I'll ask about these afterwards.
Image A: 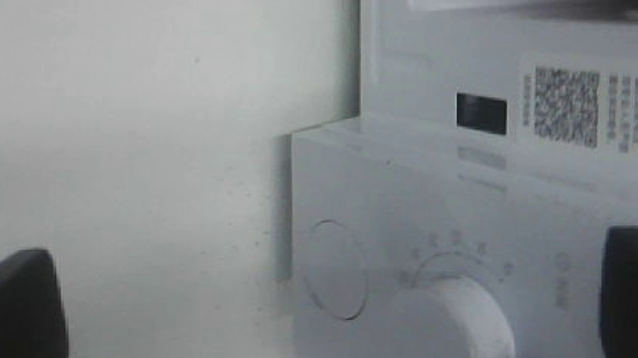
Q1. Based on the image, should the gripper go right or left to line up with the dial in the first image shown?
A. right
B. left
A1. A

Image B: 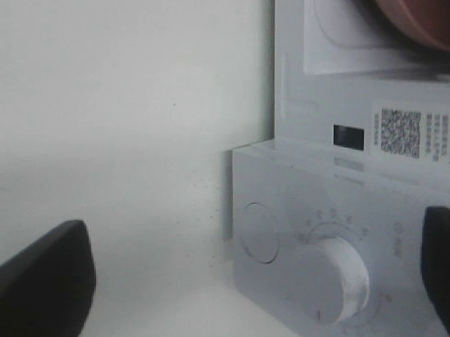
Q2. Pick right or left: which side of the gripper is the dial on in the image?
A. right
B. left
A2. A

